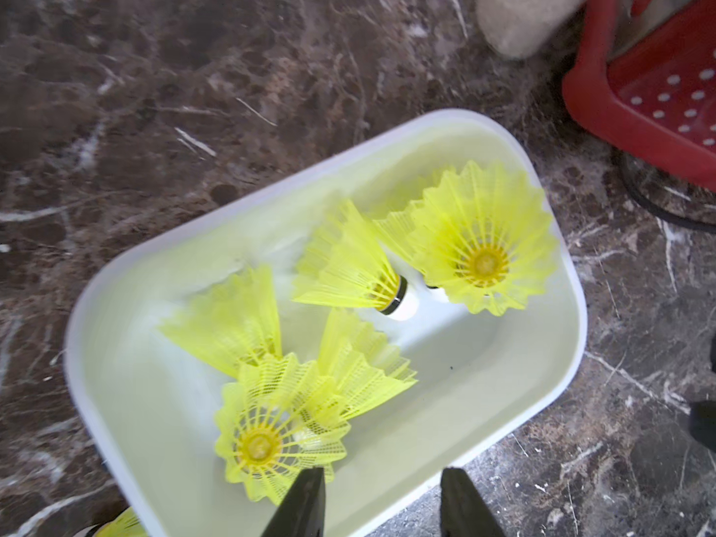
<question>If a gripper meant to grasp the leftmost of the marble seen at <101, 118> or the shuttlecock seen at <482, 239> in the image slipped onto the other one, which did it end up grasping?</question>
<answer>The shuttlecock</answer>
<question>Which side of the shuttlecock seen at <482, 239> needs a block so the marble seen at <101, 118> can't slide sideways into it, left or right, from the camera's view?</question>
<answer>Left</answer>
